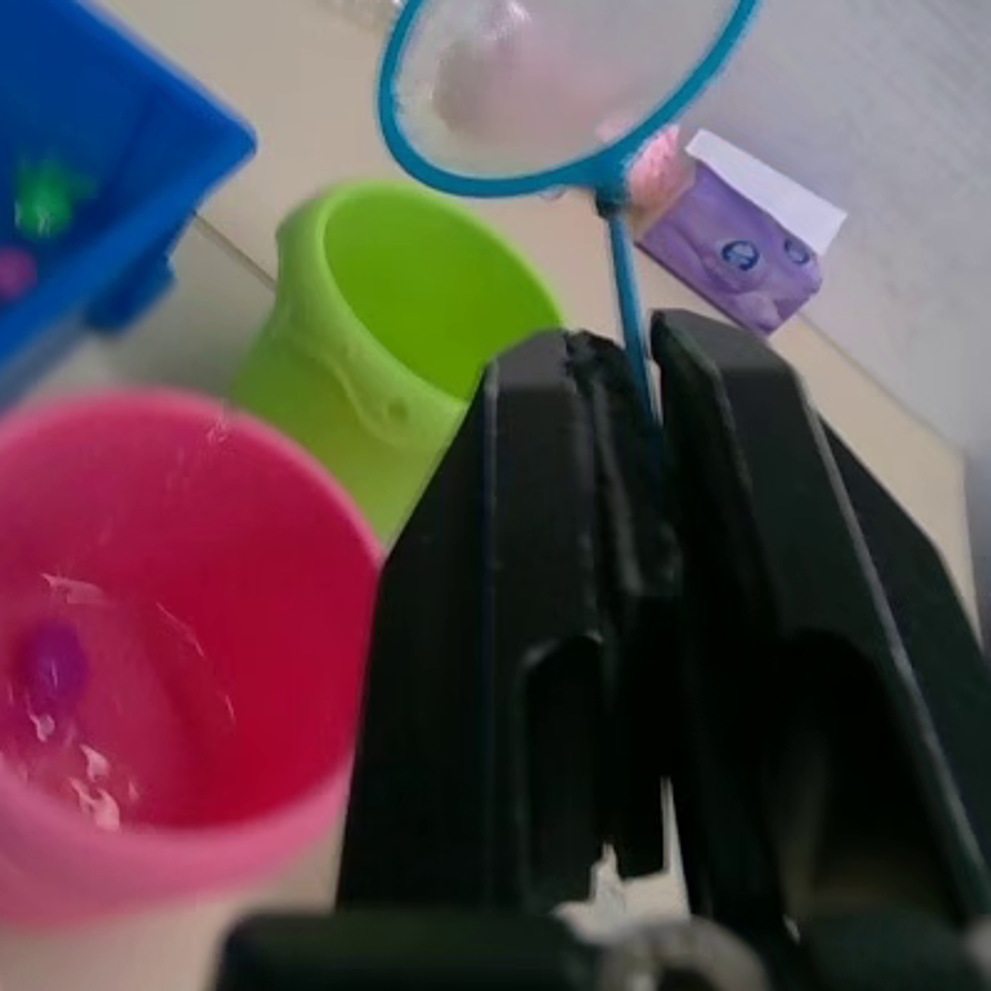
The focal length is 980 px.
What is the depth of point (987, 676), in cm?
6.4
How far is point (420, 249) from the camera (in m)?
0.352
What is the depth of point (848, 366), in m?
0.746
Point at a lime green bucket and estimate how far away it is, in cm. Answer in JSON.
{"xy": [423, 259], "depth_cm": 35.4}
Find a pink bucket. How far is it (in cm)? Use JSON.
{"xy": [147, 532], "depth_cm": 25.3}
